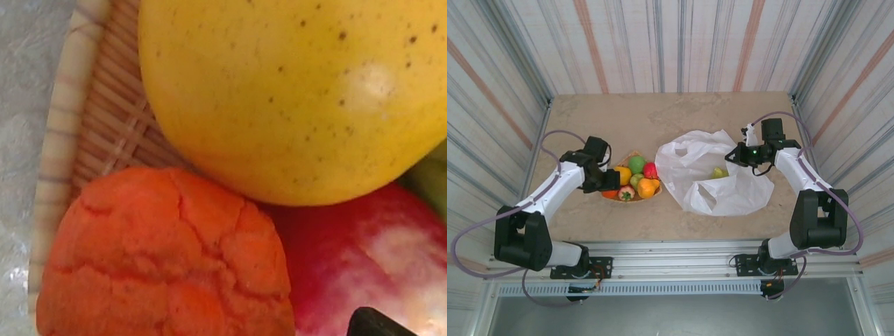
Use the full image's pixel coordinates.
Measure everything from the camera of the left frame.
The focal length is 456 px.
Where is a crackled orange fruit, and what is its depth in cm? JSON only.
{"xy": [166, 300], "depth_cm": 9.3}
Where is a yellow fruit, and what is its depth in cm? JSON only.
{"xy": [322, 38], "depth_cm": 7.6}
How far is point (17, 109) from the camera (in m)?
0.152
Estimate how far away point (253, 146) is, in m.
0.089
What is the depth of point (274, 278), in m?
0.098
